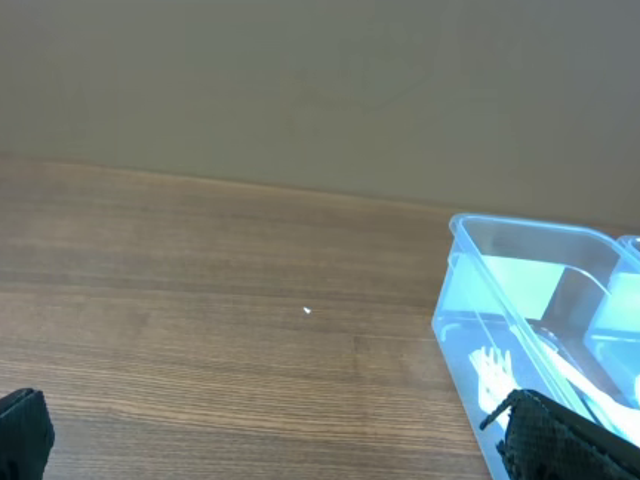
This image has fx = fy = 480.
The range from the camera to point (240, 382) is 32.4 centimetres.
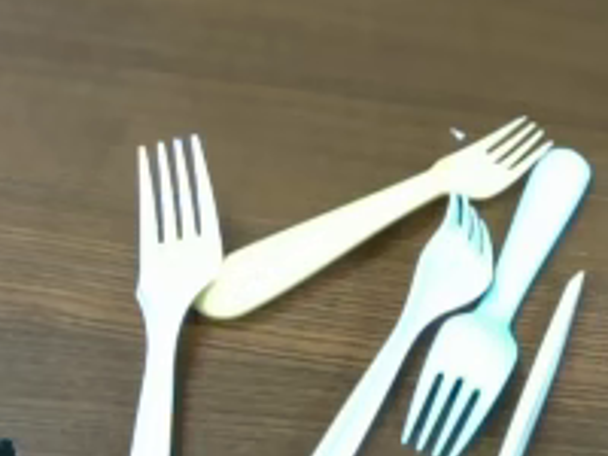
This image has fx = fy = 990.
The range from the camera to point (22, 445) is 28.2 centimetres.
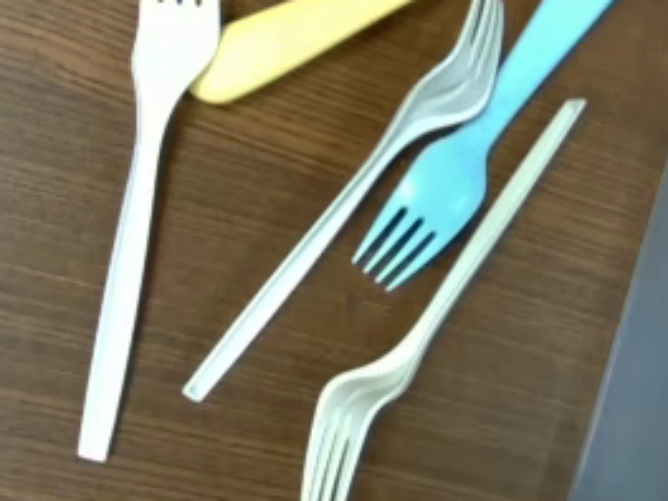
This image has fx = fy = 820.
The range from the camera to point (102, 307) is 24.4 centimetres.
